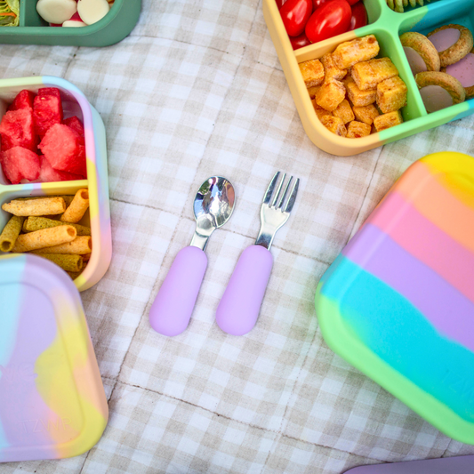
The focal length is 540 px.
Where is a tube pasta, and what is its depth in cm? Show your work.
Pixel: (44, 238)
Edge pixels: (12, 249), (76, 231)
Apparent size = √((76 − 12)² + (249 − 231)²) = 66 px
Physical size ≈ 4.9 cm
Distance = focal length × physical size / apparent size = 540 × 4.9 / 66 = 40.1 cm
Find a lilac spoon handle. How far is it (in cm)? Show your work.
Pixel: (179, 293)
Edge pixels: (162, 333), (196, 247)
Apparent size = √((196 − 162)² + (333 − 247)²) = 92 px
Physical size ≈ 7.1 cm
Distance = focal length × physical size / apparent size = 540 × 7.1 / 92 = 41.7 cm
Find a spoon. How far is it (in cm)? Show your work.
Pixel: (192, 260)
Edge pixels: (162, 333), (224, 178)
Apparent size = √((224 − 162)² + (333 − 178)²) = 167 px
Physical size ≈ 12.9 cm
Distance = focal length × physical size / apparent size = 540 × 12.9 / 167 = 41.7 cm
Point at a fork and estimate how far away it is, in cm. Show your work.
Pixel: (255, 262)
Edge pixels: (230, 333), (291, 177)
Apparent size = √((291 − 230)² + (333 − 177)²) = 168 px
Physical size ≈ 12.9 cm
Distance = focal length × physical size / apparent size = 540 × 12.9 / 168 = 41.5 cm
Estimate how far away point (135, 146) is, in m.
0.455
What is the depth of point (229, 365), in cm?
43.1
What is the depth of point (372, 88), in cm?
42.8
